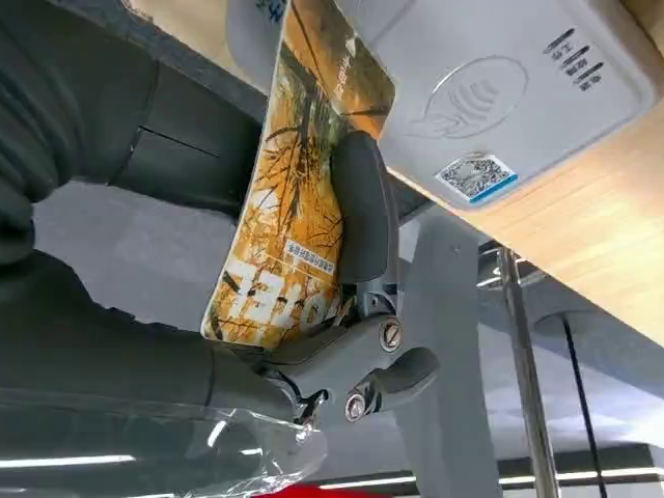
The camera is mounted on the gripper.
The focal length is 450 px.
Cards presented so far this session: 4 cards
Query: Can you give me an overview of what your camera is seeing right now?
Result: A dark robotic gripper is holding a glossy printed card with an orange, tree-filled picture beside a pale device on a light wooden surface. The device has a contactless-style symbol and a QR code sticker on it. Below the surface there is a grey area with a shiny metal pole and some bright reflections.
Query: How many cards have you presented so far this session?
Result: 4 cards
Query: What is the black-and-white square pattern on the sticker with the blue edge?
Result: A QR code
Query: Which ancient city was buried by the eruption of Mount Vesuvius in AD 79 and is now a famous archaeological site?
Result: Pompeii
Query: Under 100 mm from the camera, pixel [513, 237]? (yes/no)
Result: no
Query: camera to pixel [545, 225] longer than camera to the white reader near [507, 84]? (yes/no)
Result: yes
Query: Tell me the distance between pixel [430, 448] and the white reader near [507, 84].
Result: approximately 1110 mm
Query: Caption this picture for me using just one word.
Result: Gripping
